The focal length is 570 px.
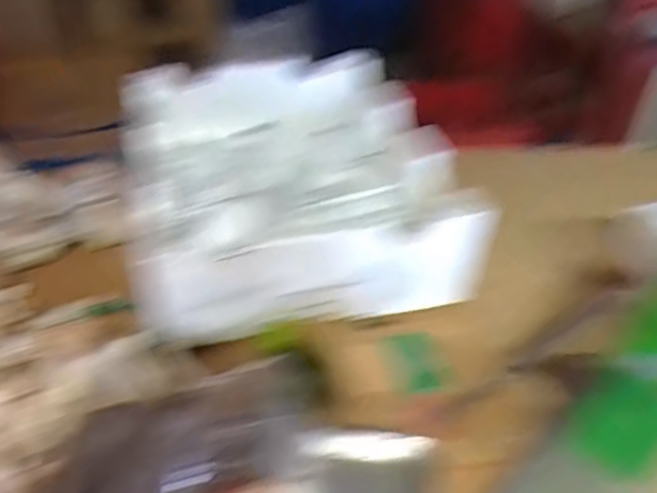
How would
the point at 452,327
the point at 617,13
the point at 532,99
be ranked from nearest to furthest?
the point at 452,327 → the point at 617,13 → the point at 532,99

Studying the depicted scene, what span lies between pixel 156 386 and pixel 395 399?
0.30 meters

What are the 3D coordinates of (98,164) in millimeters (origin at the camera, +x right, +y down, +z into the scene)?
(-366, -129, 908)

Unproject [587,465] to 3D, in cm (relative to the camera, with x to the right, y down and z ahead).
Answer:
(28.1, 23.8, 62.4)

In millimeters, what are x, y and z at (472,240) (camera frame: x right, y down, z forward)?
(193, -7, 777)

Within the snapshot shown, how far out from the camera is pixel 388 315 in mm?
804

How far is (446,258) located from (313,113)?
0.51 m

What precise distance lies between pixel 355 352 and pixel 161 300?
25.7 cm

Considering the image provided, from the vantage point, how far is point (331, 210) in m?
0.84

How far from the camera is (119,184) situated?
0.93m

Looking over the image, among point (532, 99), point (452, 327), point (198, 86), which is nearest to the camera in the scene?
point (452, 327)

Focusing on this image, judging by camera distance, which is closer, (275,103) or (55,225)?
(55,225)

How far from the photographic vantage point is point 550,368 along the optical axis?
2.485 feet

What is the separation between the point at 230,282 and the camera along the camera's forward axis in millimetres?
708

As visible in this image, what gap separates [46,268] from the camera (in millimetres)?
884

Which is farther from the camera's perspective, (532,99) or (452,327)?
(532,99)

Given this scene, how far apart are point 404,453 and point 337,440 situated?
2.62 inches

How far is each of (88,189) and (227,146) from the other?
0.876 feet

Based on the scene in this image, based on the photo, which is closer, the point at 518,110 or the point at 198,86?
the point at 198,86

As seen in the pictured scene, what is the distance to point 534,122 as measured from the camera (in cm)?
195.6

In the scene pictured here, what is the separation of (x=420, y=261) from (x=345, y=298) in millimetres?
112

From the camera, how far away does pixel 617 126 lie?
180.5 centimetres

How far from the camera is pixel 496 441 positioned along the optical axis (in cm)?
67.5
